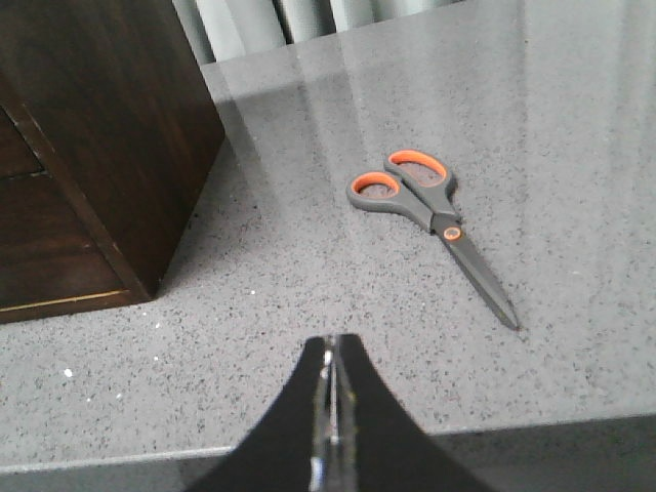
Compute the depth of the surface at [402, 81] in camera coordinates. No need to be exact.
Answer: That's 56cm.
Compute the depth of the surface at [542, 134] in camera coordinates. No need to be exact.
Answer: That's 41cm.
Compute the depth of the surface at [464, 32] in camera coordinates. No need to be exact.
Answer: That's 63cm.
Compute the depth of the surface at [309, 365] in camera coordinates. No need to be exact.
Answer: That's 10cm.
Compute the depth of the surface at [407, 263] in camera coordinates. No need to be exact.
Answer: That's 33cm.
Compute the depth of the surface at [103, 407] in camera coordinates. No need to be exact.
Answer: That's 30cm.
